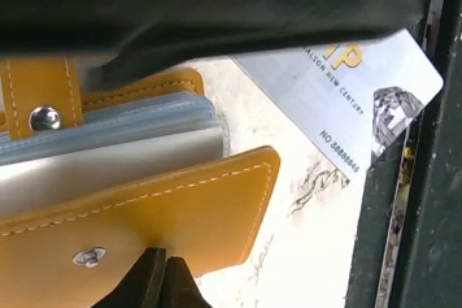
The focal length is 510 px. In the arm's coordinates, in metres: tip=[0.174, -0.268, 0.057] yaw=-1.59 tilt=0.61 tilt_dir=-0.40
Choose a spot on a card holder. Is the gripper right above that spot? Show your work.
Card holder: at (25, 264)
Spot straight below the gripper: (138, 221)
Gap right in the image ≈ -0.038 m
Gap up in the image ≈ 0.007 m, ignoring height (the point only appears below the landing spot because of the viewpoint)
Image right, in the arm's axes = (cos(yaw), sin(yaw)) = (cos(-1.59), sin(-1.59)) = (-0.019, -1.000)
Image up, in the arm's axes = (-sin(yaw), cos(yaw)) = (1.000, -0.019)
Move = gap right * image right + gap up * image up = -0.038 * (-0.019, -1.000) + 0.007 * (1.000, -0.019) = (0.008, 0.038) m
Target = tip + move = (0.174, -0.268) + (0.008, 0.038) = (0.182, -0.230) m
Length of the move = sqrt(0.008^2 + 0.038^2) = 0.039 m
Lined up (within 0.02 m)? 0.039 >= 0.02, so no
